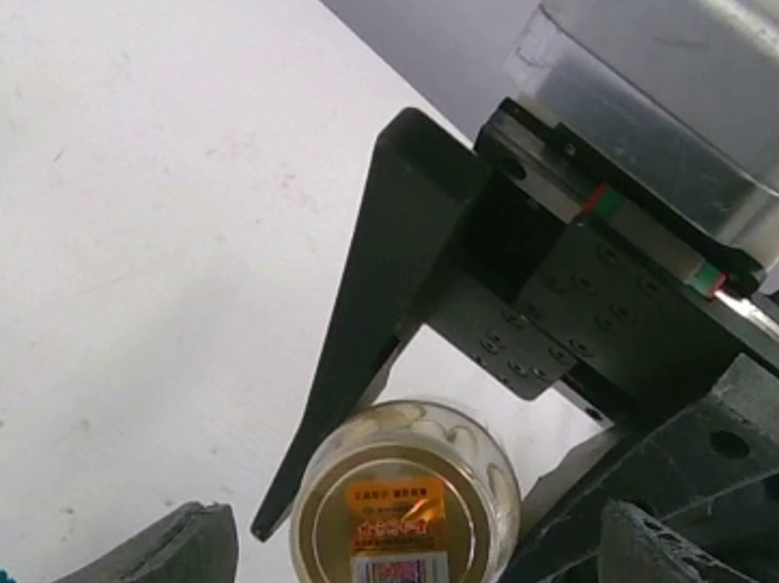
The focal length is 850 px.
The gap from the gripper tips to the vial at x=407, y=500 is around 0.9 centimeters.
